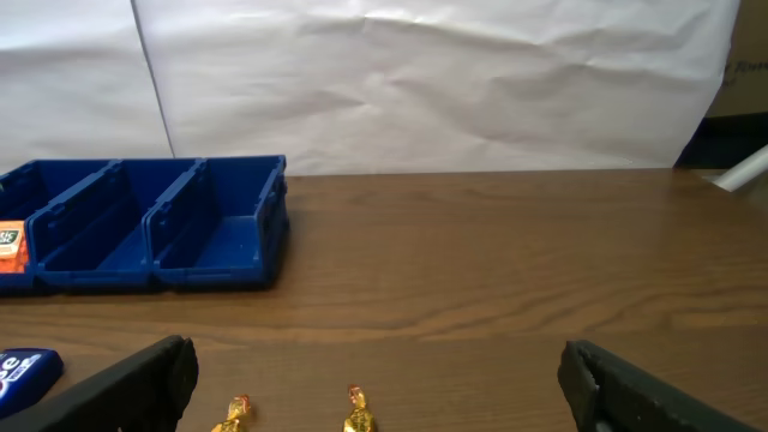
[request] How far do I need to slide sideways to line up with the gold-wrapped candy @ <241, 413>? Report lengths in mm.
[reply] left: 95 mm
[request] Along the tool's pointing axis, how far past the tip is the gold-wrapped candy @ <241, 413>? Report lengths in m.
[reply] 0.093 m
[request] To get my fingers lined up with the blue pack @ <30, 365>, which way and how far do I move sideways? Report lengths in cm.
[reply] left: 24.8 cm
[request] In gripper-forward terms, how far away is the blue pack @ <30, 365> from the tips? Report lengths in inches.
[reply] 4.5 in
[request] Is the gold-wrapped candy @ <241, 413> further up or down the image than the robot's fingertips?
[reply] down
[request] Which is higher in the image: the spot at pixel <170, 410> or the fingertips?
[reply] the fingertips
